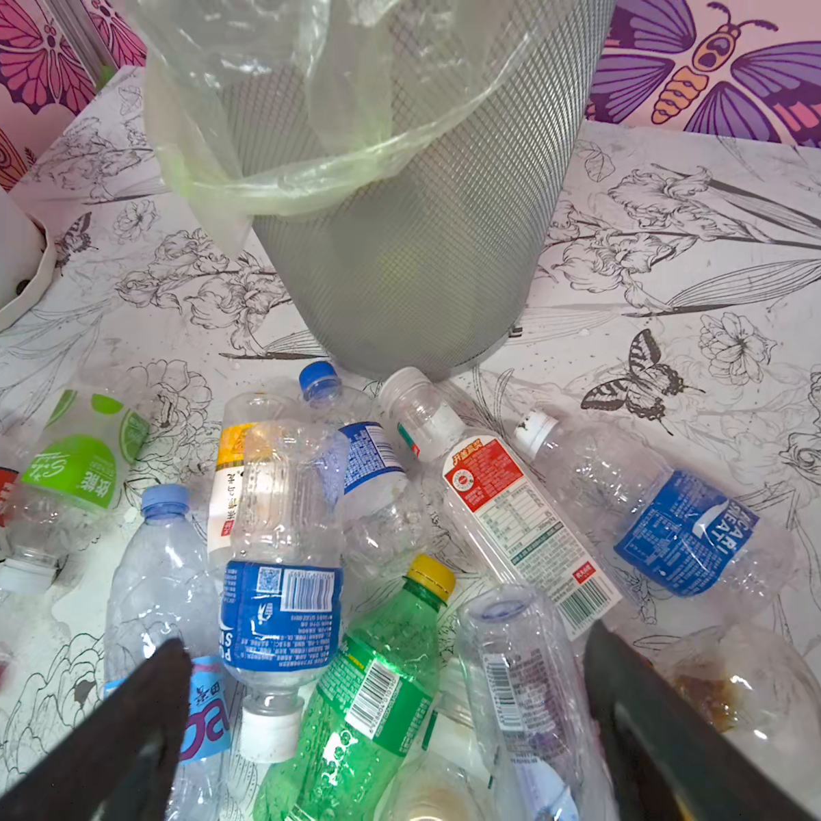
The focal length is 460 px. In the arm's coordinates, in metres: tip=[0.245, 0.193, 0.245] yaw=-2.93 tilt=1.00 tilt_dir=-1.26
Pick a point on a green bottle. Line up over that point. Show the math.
Green bottle: pixel (369, 705)
Going straight down, the gripper lands at: (441, 681)
Gap right in the picture ~ -0.038 m
Gap up in the picture ~ -0.010 m
Picture right, in the arm's axes = (cos(yaw), sin(yaw)) = (cos(-2.93), sin(-2.93)) = (-0.978, -0.210)
Picture up, in the arm's axes = (-sin(yaw), cos(yaw)) = (0.210, -0.978)
Move = gap right * picture right + gap up * picture up = -0.038 * (-0.978, -0.210) + (-0.010) * (0.210, -0.978) = (0.035, 0.018) m
New position = tip + move = (0.245, 0.193) + (0.035, 0.018) = (0.280, 0.211) m
Length of the move = sqrt(0.035**2 + 0.018**2) = 0.039 m
Lined up before moving (within 0.02 m)? 0.039 >= 0.02, so no
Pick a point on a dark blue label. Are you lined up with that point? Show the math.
Dark blue label: pixel (693, 528)
Going straight down, the gripper lands at: (441, 681)
Gap right in the picture ~ 0.148 m
Gap up in the picture ~ 0.071 m
Picture right, in the arm's axes = (cos(yaw), sin(yaw)) = (cos(-2.93), sin(-2.93)) = (-0.978, -0.210)
Picture up, in the arm's axes = (-sin(yaw), cos(yaw)) = (0.210, -0.978)
Move = gap right * picture right + gap up * picture up = 0.148 * (-0.978, -0.210) + 0.071 * (0.210, -0.978) = (-0.130, -0.101) m
New position = tip + move = (0.245, 0.193) + (-0.130, -0.101) = (0.115, 0.092) m
Length of the move = sqrt((-0.130)**2 + (-0.101)**2) = 0.165 m
Lined up (within 0.02 m)? 0.165 >= 0.02, so no
